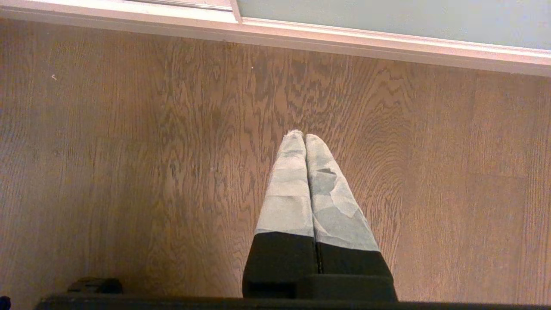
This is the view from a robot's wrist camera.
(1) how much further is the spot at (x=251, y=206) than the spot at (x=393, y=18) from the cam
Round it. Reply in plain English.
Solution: The depth of the spot at (x=251, y=206) minus the depth of the spot at (x=393, y=18) comes out to 16 cm.
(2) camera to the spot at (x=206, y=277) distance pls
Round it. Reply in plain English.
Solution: Along the camera's viewing axis, the spot at (x=206, y=277) is 60 cm out.
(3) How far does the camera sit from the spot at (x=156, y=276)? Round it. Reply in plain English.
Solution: By my estimate, the spot at (x=156, y=276) is 60 cm from the camera.
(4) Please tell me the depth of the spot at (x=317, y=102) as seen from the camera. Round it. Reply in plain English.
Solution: The camera's distance to the spot at (x=317, y=102) comes out to 60 cm.
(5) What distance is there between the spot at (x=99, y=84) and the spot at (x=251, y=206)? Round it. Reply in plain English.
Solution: Measured in 3D, the distance from the spot at (x=99, y=84) to the spot at (x=251, y=206) is 42 cm.
